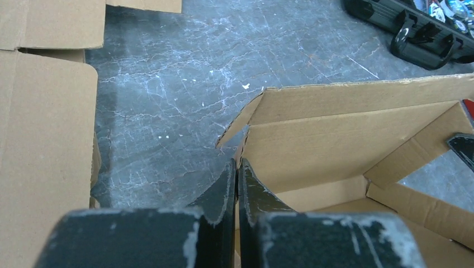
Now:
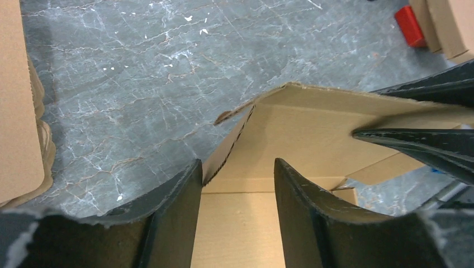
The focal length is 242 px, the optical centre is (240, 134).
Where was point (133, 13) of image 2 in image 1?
[194, 80]
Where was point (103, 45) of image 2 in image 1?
[162, 112]
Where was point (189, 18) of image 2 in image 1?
[246, 86]
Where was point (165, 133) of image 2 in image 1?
hidden
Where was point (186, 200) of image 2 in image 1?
on the gripper
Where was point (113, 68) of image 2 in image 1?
[167, 136]
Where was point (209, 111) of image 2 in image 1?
hidden
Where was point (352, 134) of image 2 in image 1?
moved
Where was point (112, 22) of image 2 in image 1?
[173, 89]
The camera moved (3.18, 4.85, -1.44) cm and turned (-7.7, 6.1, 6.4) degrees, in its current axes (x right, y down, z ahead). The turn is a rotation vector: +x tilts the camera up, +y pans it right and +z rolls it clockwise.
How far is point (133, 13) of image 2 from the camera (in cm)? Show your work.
In image 1: (194, 80)
Lens distortion: small
Without the rotation = (194, 80) rotated by (7.7, -6.1, -6.4) degrees = (156, 50)
Parallax in y = 50 − 13 = 37 px
Pixels from centre = 50 − 134 = -84 px
Depth = (focal length × move down − pixels from centre × move ahead) ÷ parallax = (242 × 4.85 − (-84) × (-1.44)) ÷ 37 = (1173.7 − 120.96) ÷ 37 = 1052.74 ÷ 37 = 28.5 cm
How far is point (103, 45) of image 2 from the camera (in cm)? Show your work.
In image 1: (162, 112)
Lens distortion: small
Without the rotation = (162, 112) rotated by (7.7, -6.1, -6.4) degrees = (127, 88)
Parallax in y = 88 − 45 = 43 px
Pixels from centre = 88 − 134 = -46 px
Depth = (focal length × move down − pixels from centre × move ahead) ÷ parallax = (242 × 4.85 − (-46) × (-1.44)) ÷ 43 = (1173.7 − 66.24) ÷ 43 = 1107.46 ÷ 43 = 25.8 cm
